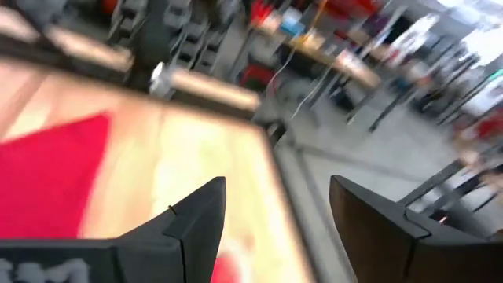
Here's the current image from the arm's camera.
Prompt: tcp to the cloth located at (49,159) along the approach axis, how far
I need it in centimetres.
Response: Approximately 27.1 centimetres.

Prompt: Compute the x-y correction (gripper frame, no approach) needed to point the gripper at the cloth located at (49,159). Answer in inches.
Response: Move the gripper 13.2 inches left and 4.4 inches down.

